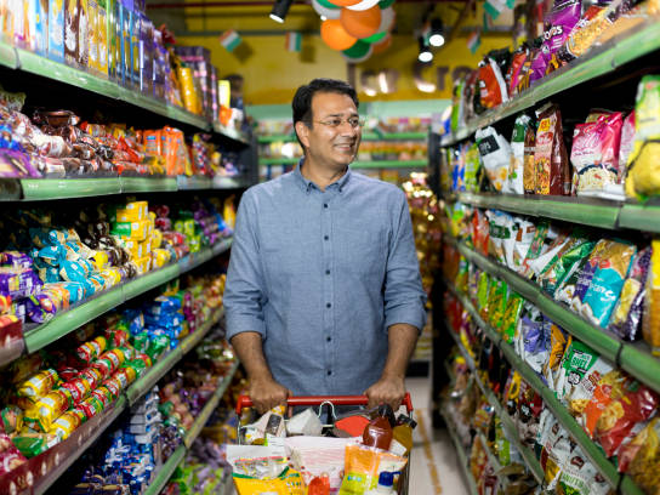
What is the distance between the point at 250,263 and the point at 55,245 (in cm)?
76

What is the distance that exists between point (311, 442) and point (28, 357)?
95 centimetres

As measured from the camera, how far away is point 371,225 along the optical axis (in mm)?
2537

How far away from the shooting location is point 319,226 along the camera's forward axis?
2506 millimetres

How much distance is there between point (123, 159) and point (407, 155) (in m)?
5.82

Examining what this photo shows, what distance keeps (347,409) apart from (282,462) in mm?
539

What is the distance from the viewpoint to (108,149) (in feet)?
7.75

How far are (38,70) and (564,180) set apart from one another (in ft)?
5.50

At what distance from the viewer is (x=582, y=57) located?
1676 mm

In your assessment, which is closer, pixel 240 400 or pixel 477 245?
pixel 240 400

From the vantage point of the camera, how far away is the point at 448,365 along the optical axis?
4.73 meters

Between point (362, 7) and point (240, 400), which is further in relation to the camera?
point (362, 7)

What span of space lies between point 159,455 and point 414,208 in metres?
3.43

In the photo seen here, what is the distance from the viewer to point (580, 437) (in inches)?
70.0

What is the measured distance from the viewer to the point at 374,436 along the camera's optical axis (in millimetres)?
1678

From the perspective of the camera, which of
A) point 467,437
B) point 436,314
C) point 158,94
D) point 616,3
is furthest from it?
point 436,314

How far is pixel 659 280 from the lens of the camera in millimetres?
1446

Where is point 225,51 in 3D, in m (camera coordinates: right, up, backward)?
(-1.53, 2.85, -8.90)

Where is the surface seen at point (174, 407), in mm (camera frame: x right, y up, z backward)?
(-820, -839, -3219)

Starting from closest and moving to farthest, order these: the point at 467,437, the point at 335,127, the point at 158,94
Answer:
the point at 335,127, the point at 158,94, the point at 467,437

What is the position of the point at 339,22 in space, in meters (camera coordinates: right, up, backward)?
(0.09, 2.14, -5.84)

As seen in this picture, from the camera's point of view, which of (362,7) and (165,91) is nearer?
(165,91)

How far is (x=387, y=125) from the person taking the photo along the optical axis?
8041mm
